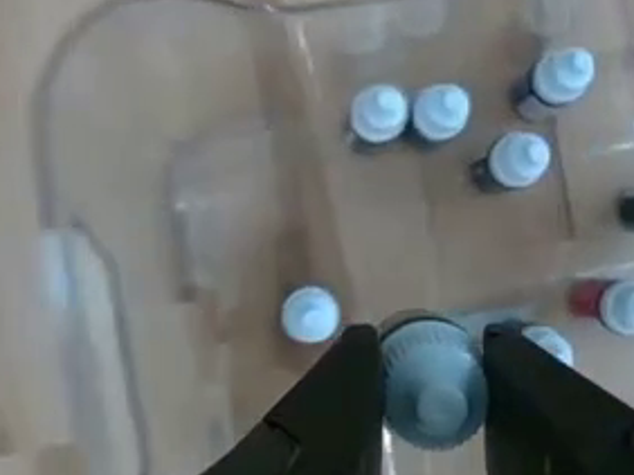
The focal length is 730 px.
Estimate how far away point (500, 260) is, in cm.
28.2
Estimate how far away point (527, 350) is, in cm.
9.4
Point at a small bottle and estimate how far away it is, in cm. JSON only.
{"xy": [432, 388], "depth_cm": 9.4}
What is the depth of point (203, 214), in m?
0.267
